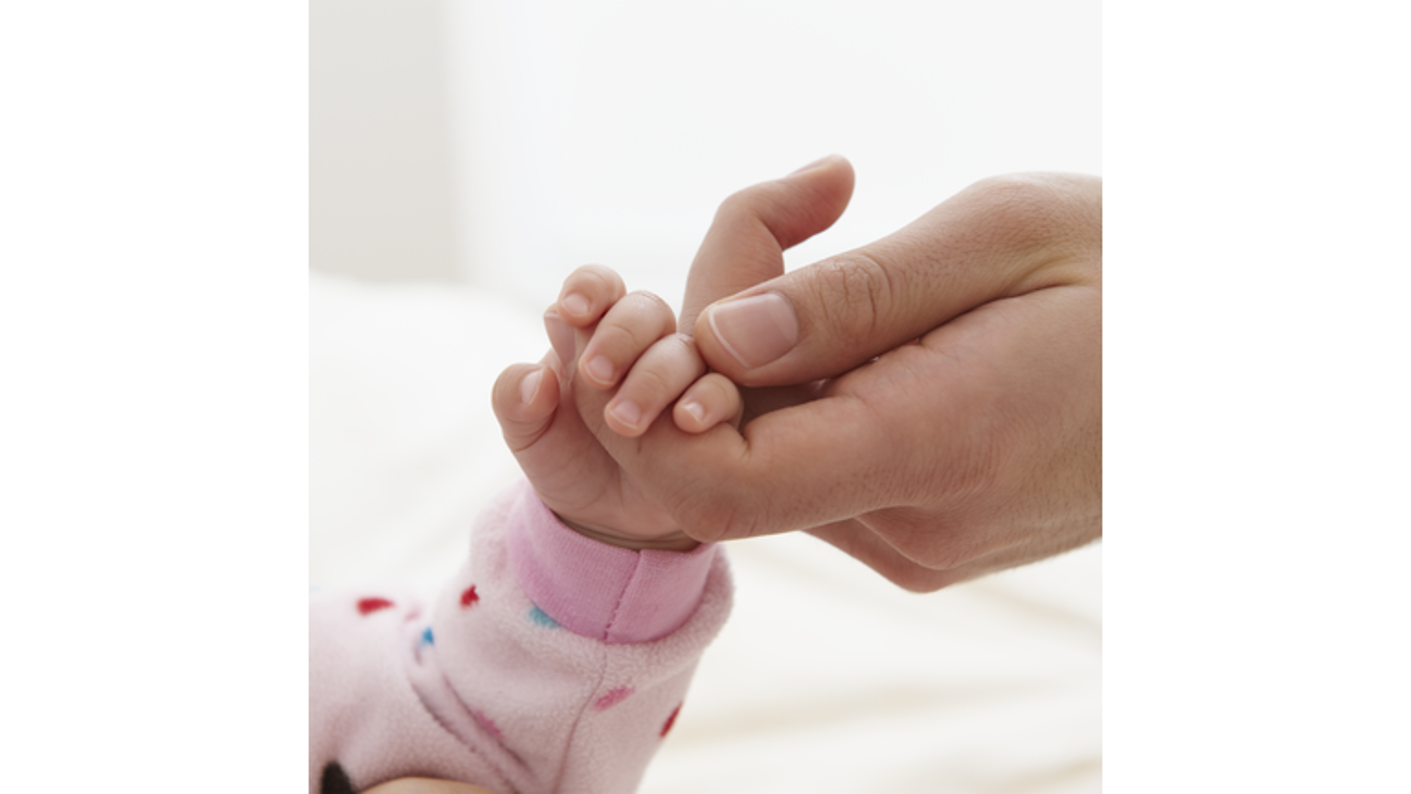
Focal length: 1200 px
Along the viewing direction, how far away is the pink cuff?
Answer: 26.3 cm
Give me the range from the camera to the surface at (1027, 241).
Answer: 21.9 cm
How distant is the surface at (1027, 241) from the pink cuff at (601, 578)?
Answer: 11.5 cm
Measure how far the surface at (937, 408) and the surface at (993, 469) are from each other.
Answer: 2.0 cm
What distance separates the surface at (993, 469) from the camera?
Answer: 21.3 cm
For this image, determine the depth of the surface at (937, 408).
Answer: 20.1 cm
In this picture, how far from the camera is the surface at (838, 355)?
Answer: 20.8 cm
